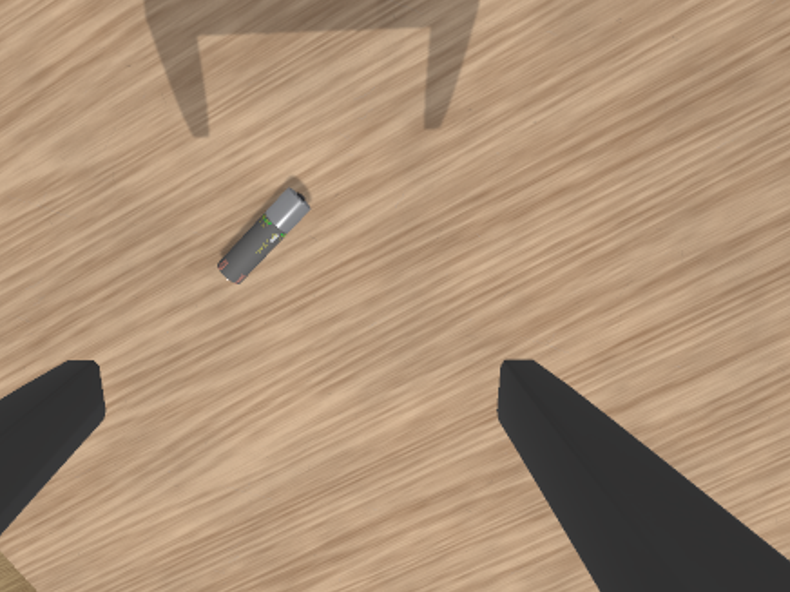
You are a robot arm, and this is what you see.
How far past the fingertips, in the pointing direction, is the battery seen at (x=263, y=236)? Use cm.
10.8 cm
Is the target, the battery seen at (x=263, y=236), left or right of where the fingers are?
Left
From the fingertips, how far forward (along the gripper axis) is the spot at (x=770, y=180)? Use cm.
13.2 cm
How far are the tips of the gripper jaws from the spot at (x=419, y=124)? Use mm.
148 mm
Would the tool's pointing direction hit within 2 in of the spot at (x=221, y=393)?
No
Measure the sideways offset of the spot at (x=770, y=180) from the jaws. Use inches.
Right 8.4 in
